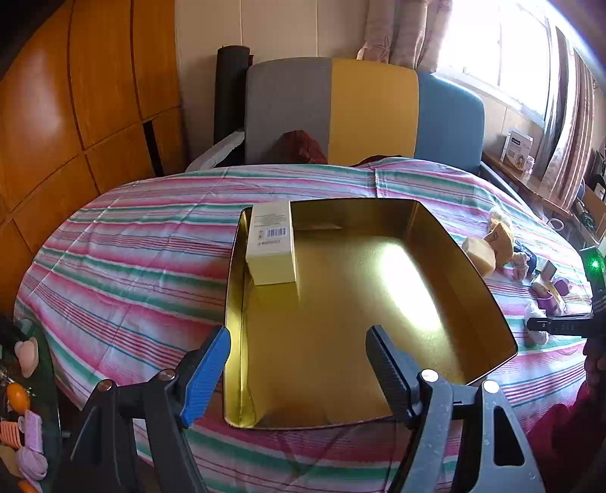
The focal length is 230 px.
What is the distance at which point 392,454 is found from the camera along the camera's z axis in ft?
0.473

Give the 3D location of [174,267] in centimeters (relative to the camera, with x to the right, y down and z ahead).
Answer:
(-18.6, 0.4, 31.8)

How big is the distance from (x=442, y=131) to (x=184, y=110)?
144.5 centimetres

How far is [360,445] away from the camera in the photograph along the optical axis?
154 mm

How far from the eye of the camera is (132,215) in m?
0.438

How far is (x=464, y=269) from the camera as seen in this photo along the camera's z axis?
23.9 cm

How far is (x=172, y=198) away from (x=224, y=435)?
1.607ft

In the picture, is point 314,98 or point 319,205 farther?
point 314,98

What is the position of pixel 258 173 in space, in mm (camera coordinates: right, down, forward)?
(-92, -215, 514)

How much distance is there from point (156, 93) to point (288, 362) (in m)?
1.381

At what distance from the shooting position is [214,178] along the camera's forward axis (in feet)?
1.699

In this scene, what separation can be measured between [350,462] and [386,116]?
1.087 metres

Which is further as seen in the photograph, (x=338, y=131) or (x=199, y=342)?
(x=338, y=131)

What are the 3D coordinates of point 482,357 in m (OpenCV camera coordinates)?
(0.219, 0.110, 0.194)

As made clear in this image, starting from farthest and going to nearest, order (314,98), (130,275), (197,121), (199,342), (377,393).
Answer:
(197,121) > (314,98) > (130,275) > (199,342) > (377,393)

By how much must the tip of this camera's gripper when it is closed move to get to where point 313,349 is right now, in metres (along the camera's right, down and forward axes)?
(0.017, 0.052, 0.096)

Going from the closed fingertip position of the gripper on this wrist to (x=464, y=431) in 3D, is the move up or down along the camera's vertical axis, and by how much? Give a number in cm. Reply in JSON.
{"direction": "down", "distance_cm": 2.8}

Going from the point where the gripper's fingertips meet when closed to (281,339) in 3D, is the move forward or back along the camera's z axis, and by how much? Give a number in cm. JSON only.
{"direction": "forward", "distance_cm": 10.5}

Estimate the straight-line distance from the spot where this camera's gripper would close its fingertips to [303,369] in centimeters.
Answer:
10.6

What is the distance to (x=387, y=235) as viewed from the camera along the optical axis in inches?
13.94

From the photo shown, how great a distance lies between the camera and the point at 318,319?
0.829 feet

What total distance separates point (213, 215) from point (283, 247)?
0.222m

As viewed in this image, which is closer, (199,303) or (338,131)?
(199,303)

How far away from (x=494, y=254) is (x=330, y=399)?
1.118 ft

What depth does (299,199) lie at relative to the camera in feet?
1.417

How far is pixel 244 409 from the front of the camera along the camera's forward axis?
0.181 metres

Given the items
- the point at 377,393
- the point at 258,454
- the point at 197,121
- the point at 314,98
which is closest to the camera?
the point at 258,454
